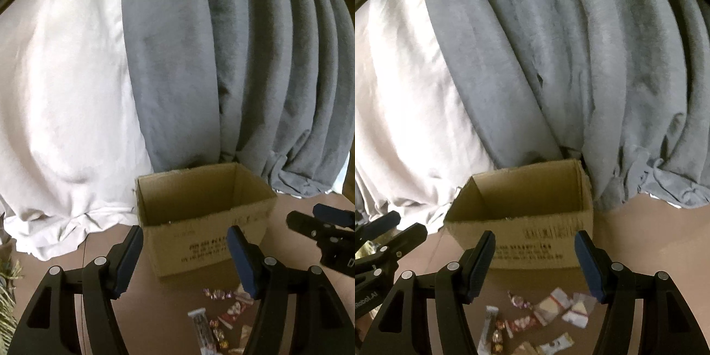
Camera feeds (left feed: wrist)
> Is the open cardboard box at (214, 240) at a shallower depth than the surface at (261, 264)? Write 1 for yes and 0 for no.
0
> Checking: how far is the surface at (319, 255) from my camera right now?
about 26.6cm
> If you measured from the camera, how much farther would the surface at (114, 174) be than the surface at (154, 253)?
about 7.7cm
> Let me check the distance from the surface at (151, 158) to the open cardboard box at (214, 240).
about 23.6cm
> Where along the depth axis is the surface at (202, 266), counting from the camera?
about 29.8cm
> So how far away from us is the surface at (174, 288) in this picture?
about 26.5cm
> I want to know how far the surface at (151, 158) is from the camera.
about 39.3cm
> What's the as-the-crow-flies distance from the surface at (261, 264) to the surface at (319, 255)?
about 39.0cm
